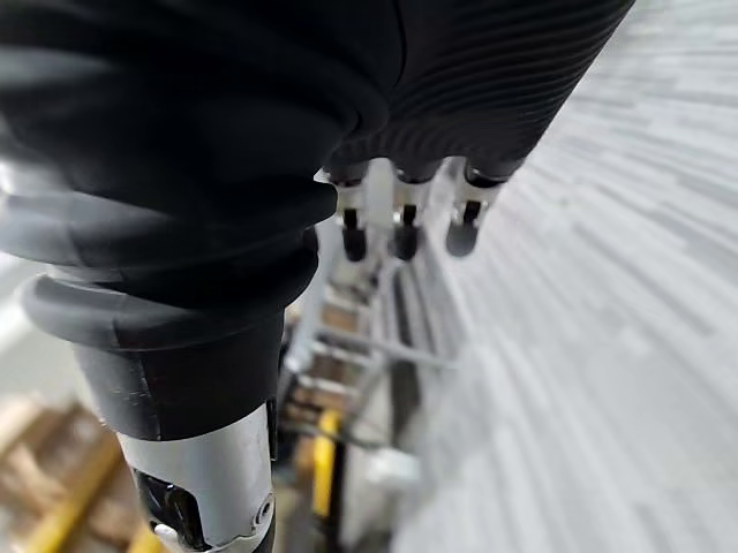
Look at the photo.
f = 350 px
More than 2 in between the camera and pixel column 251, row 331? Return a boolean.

true

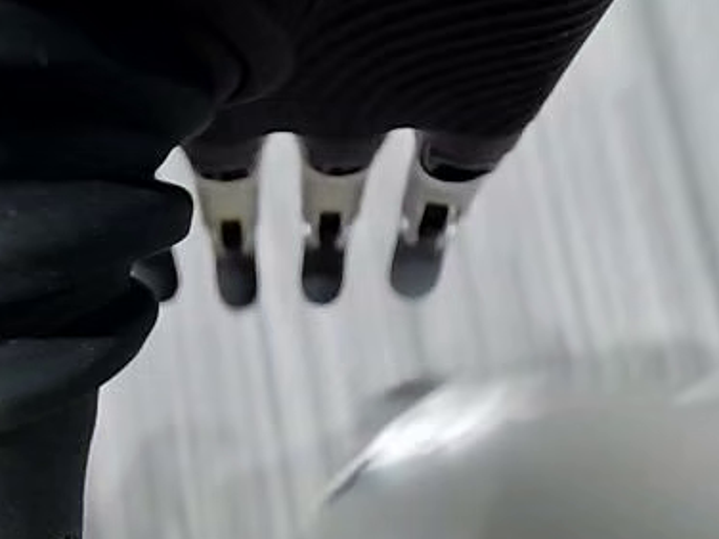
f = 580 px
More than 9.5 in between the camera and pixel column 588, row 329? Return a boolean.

true

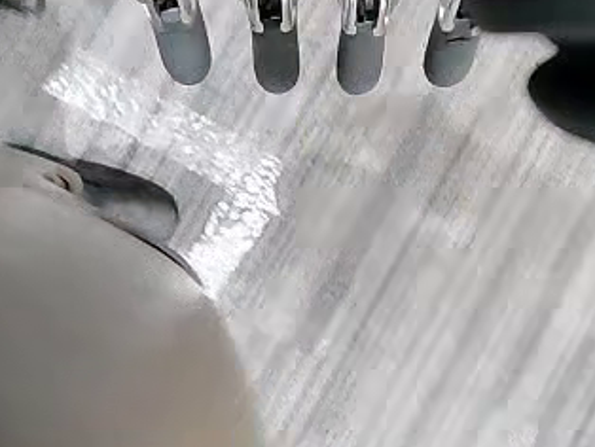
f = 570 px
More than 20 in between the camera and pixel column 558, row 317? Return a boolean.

true

